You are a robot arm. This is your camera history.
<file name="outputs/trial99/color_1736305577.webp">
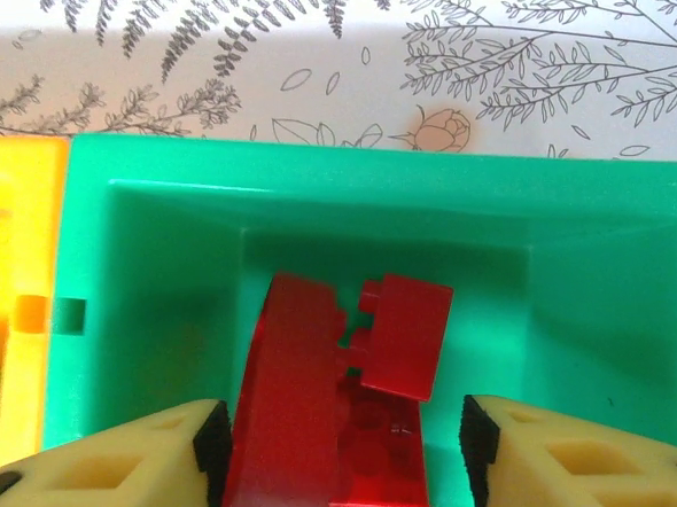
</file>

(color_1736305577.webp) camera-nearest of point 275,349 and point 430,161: Point 430,161.
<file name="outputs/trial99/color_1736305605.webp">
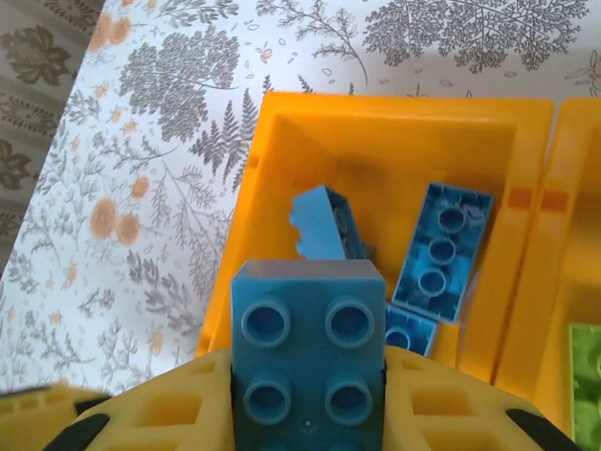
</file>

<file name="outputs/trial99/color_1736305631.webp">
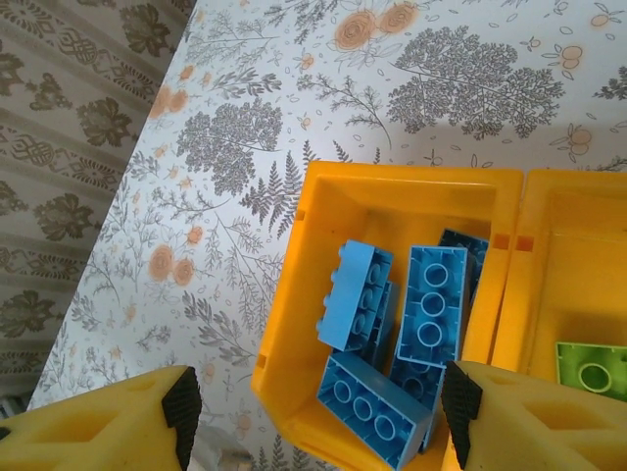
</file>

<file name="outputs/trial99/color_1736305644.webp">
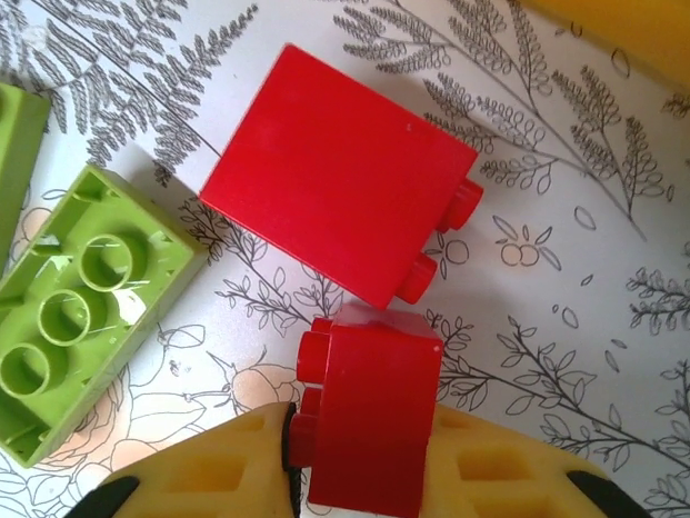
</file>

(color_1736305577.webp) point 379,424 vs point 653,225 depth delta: 1.8 in.
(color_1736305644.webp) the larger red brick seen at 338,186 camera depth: 2.9 in.
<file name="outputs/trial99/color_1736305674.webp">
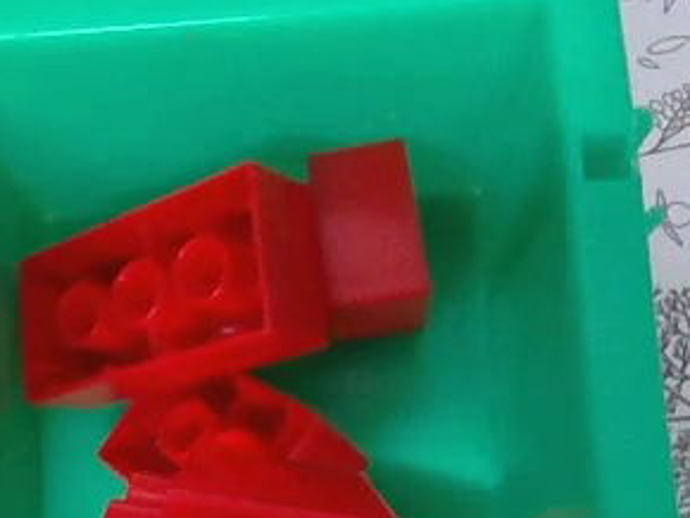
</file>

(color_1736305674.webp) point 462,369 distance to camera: 8.0 in.
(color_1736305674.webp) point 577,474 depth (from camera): 5.2 in.
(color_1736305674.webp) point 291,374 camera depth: 8.0 in.
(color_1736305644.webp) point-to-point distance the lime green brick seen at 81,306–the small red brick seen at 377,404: 3.0 in.
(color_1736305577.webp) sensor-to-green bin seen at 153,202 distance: 3.8 in.
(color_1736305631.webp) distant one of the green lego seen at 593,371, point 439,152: Point 439,152.
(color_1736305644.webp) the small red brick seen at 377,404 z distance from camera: 2.9 in.
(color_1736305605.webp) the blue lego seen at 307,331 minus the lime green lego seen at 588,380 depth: -2.9 in.
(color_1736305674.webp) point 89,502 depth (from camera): 7.7 in.
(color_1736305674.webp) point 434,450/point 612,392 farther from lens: Point 434,450.
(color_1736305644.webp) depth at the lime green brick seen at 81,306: 4.0 in.
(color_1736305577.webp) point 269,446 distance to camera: 3.8 in.
